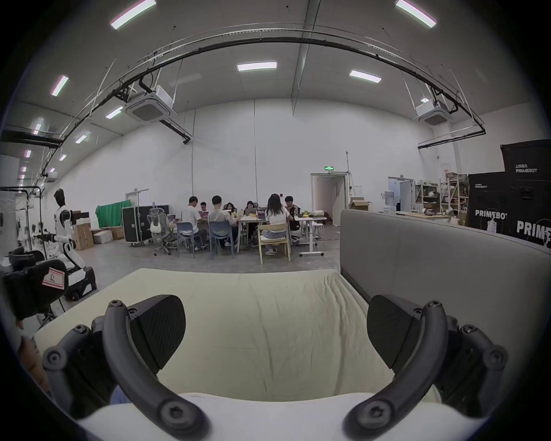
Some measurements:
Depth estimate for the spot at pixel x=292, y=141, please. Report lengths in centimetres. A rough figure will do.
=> 579
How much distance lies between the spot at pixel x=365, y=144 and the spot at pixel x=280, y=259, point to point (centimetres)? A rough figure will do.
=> 610
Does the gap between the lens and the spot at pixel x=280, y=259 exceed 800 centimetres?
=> No.
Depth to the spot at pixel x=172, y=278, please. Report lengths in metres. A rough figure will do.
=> 1.19
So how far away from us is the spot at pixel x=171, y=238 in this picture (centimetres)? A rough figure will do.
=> 363
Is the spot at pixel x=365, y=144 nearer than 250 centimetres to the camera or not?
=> No.
